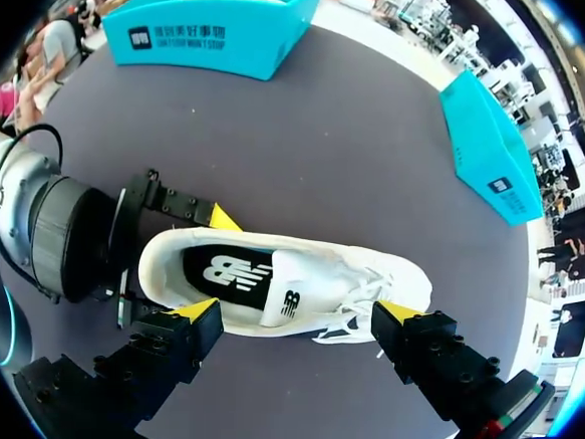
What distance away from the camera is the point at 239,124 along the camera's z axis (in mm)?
257

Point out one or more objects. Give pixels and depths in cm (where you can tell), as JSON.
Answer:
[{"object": "laces", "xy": [360, 317]}, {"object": "dark insole", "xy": [227, 271], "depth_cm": 17.6}, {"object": "tongue", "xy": [289, 298]}]

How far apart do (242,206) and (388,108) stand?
328 millimetres

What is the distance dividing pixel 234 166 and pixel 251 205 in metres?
0.05

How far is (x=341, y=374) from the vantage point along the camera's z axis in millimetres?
208

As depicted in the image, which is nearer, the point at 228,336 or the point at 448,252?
the point at 228,336

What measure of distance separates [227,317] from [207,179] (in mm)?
156

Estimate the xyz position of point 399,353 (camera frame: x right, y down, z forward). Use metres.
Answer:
(0.045, 0.056, 0.067)

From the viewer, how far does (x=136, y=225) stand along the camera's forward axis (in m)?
0.13

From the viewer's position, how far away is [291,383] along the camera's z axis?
0.638 ft

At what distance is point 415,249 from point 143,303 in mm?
337

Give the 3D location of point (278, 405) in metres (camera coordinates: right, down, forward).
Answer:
(-0.019, 0.225, 0.183)

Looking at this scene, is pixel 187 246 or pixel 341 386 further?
pixel 341 386

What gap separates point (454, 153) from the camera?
0.36 m

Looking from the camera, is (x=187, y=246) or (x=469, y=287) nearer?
(x=187, y=246)

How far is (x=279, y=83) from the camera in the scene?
29.1cm

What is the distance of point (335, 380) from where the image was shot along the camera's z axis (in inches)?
8.07

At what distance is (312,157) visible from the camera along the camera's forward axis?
268 millimetres
